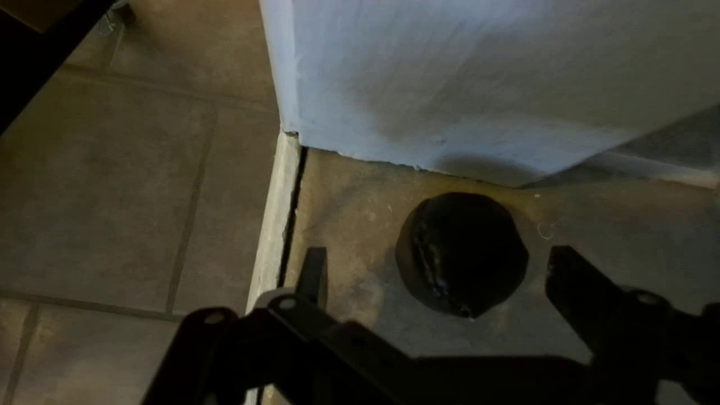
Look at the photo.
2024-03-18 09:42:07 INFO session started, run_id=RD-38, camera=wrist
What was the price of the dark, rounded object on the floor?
The photo cannot tell.
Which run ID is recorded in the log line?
RD-38
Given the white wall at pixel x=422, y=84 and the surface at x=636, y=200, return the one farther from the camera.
The surface at x=636, y=200.
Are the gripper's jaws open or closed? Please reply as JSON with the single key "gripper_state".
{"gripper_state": "open"}
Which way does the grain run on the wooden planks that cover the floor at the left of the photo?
The floor at the left is covered with tiles, not wooden planks.
